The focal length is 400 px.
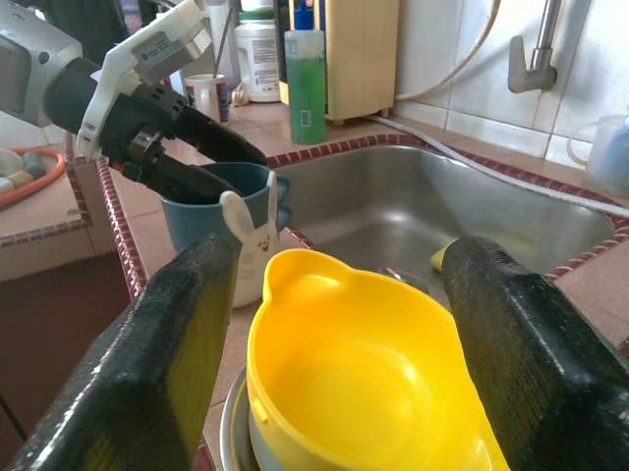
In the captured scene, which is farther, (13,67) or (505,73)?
(505,73)

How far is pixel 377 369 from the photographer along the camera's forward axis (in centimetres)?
21.4

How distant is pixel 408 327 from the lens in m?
0.21

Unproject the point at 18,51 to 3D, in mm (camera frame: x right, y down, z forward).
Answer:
(-170, -102, 225)

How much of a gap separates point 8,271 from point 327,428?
2.307ft

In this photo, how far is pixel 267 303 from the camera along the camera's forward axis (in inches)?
7.59

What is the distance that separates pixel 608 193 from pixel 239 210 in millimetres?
444

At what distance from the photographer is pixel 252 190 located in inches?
11.92

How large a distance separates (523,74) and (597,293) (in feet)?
1.05

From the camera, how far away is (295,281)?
0.730ft

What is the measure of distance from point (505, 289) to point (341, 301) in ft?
0.52

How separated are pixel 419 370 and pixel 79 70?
0.27 m

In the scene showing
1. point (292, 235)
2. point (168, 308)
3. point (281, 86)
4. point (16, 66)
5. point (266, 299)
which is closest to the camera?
point (168, 308)

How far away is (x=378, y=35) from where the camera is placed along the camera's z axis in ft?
2.29

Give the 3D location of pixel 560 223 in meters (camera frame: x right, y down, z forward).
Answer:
(0.303, -0.009, 0.482)

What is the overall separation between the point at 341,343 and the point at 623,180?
41.5 centimetres

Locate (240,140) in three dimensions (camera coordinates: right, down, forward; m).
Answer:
(-0.054, -0.065, 0.288)

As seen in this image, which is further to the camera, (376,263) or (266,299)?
(376,263)

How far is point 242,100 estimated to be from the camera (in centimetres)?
94.9

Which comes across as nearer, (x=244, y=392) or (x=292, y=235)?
(x=244, y=392)

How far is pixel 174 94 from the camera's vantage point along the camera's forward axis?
0.871 ft

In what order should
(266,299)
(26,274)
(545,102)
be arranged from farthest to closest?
(26,274), (545,102), (266,299)

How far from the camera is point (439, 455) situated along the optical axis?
0.562 ft
